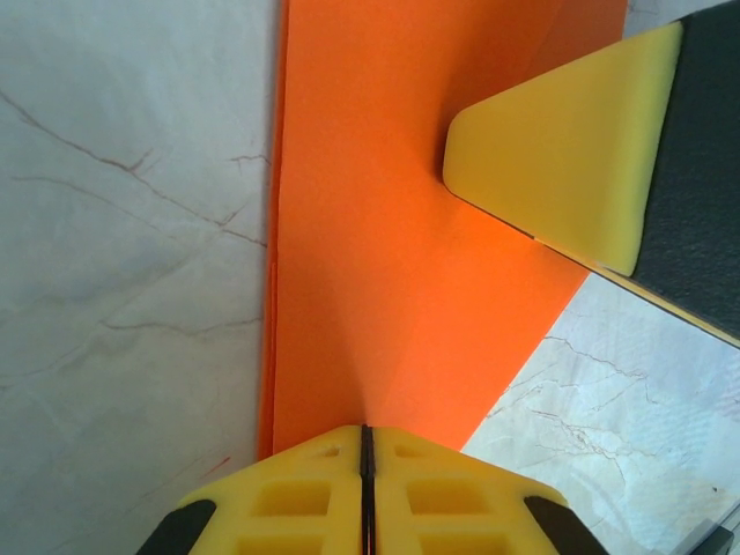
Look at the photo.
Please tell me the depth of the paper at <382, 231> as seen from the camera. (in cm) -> 8.8
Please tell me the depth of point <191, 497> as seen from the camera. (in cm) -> 6.4
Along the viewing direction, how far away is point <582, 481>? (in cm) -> 17.9
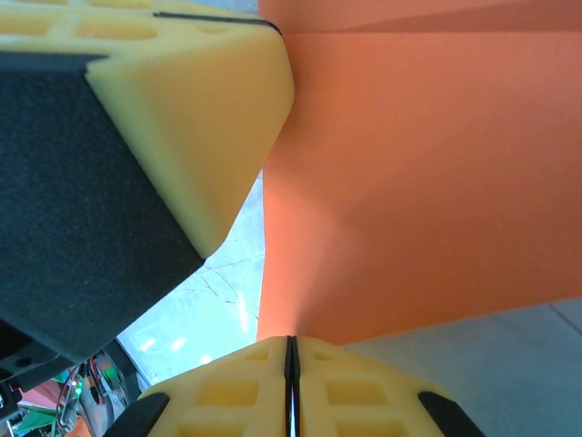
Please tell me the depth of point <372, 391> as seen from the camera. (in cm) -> 6.7
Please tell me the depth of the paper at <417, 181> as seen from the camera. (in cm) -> 6.4
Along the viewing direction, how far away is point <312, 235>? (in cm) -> 8.7
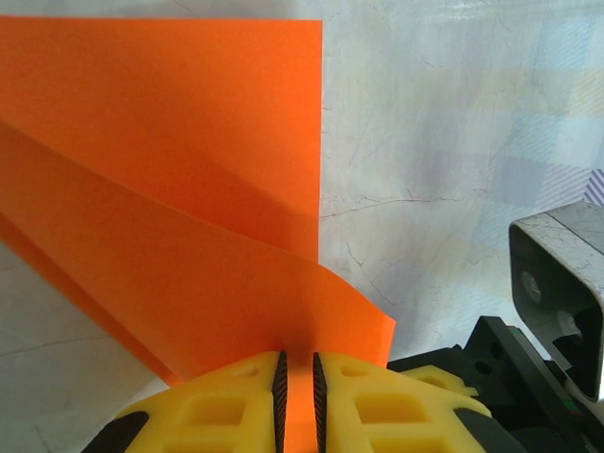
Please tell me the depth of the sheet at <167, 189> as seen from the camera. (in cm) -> 7.7
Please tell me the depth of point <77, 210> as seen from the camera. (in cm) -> 6.5
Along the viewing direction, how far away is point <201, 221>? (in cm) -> 8.0
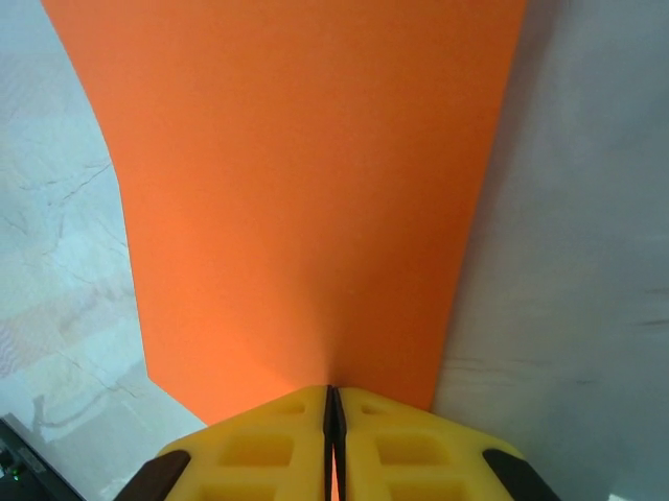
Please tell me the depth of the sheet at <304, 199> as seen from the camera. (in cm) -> 7.7
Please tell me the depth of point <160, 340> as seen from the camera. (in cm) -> 13.5
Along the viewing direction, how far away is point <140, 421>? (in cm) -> 17.5
